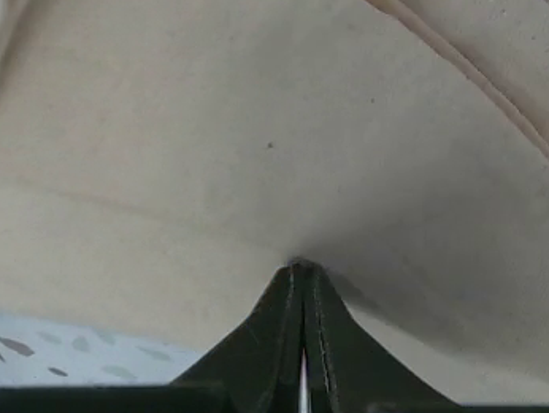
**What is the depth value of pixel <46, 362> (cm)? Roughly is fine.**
28

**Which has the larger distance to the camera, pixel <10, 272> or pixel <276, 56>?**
pixel <10, 272>

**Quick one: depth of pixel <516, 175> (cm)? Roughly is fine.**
12

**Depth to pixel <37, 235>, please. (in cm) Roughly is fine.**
17

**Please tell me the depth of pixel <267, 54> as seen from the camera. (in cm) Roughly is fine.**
12

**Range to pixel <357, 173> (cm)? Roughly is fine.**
13

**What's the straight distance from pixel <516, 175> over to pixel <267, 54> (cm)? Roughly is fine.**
5

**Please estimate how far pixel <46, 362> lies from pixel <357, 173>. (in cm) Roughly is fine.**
20

